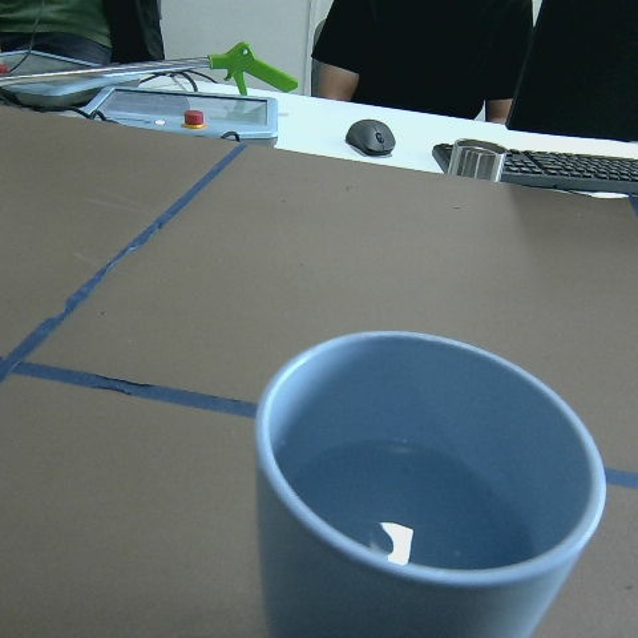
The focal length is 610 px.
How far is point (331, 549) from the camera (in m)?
0.114
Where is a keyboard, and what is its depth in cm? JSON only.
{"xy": [566, 172], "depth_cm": 95.3}
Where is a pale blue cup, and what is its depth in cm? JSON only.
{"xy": [433, 485], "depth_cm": 19.1}
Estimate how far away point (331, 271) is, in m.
0.426
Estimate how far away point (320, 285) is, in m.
0.408
